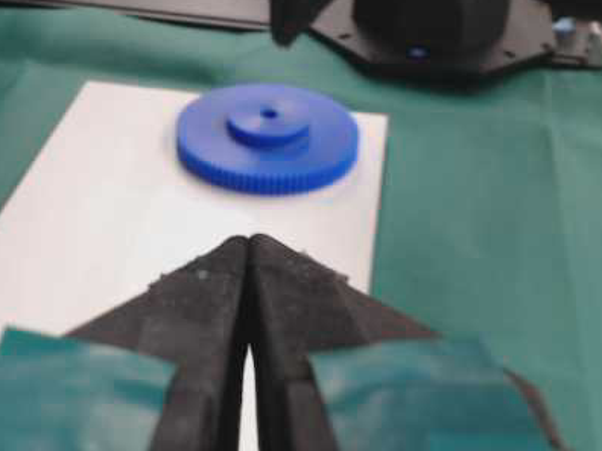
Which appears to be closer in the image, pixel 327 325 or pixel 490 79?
pixel 327 325

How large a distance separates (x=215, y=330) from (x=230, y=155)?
427 millimetres

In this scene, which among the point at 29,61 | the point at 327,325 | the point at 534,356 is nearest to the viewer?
the point at 327,325

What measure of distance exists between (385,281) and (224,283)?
0.35 meters

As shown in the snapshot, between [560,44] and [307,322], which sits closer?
[307,322]

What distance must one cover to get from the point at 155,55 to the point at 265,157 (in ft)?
0.52

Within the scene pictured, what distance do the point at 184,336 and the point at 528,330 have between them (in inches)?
14.41

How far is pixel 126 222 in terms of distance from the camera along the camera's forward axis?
0.49m

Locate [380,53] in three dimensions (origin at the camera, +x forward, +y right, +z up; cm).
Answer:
(63.9, 5.2, 11.2)

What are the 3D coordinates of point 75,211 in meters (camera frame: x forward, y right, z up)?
(0.497, -0.117, 0.007)

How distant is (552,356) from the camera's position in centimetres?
43.6

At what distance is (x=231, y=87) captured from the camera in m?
0.59

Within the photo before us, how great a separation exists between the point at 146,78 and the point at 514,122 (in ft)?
0.78

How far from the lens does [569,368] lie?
0.43m

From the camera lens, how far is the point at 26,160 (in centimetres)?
53.9

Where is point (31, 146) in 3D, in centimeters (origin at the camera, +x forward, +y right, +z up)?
(55.1, -15.6, 4.6)

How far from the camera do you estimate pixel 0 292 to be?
43.8 cm

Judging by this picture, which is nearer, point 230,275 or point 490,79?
point 230,275

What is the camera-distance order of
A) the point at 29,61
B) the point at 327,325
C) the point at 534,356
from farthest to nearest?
the point at 29,61
the point at 534,356
the point at 327,325

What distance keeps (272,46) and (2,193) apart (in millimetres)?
230

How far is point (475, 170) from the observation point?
0.56 metres

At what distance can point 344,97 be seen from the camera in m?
0.62

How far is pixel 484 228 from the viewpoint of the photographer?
1.687 ft
